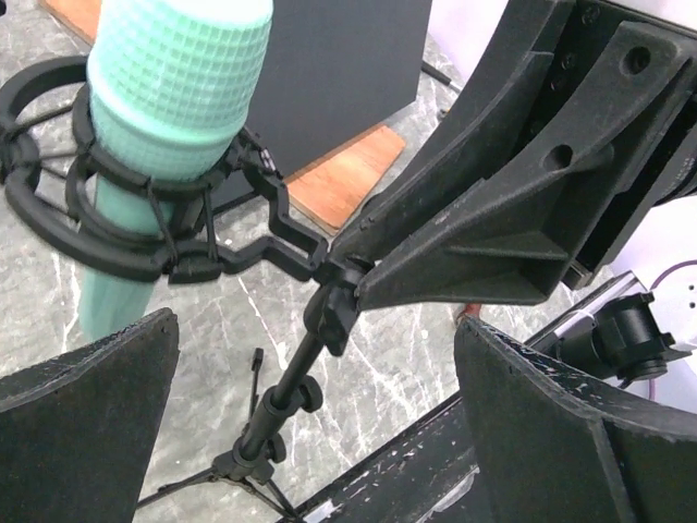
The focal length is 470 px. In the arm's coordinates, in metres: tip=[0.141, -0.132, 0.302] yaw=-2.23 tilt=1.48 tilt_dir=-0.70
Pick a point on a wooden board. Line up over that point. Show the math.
Wooden board: pixel (331, 185)
Where the gripper would land: (169, 469)
Error right in the picture ≈ 0.125 m
Error up in the picture ≈ 0.333 m
Picture right, in the arm's axes = (cos(yaw), sin(yaw)) = (cos(-2.23), sin(-2.23)) = (-0.612, -0.790)
Picture up, in the arm's axes = (-sin(yaw), cos(yaw)) = (0.790, -0.612)
Move = error right * picture right + error up * picture up = 0.125 * (-0.612, -0.790) + 0.333 * (0.790, -0.612) = (0.187, -0.303) m
Goal = tip + move = (0.141, -0.132) + (0.187, -0.303) = (0.328, -0.435) m
Length of the move = sqrt(0.187^2 + (-0.303)^2) = 0.356 m
Lined up before moving (within 0.02 m)? 0.356 >= 0.02, so no
